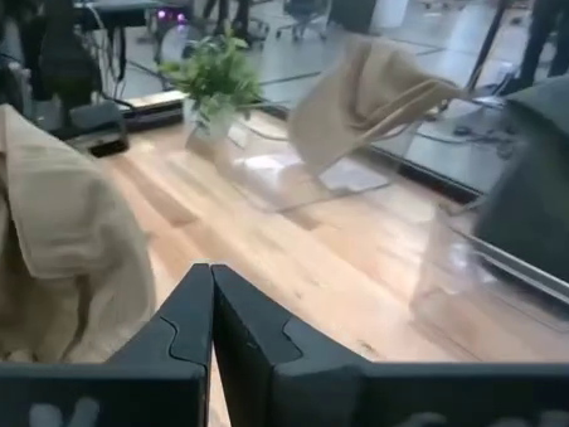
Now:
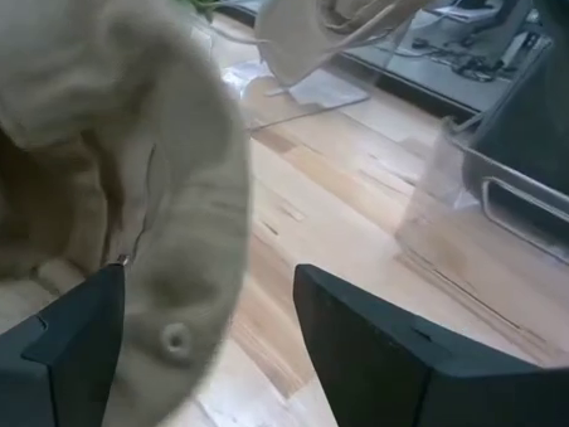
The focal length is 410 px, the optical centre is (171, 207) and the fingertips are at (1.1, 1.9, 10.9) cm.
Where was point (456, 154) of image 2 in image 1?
[452, 234]
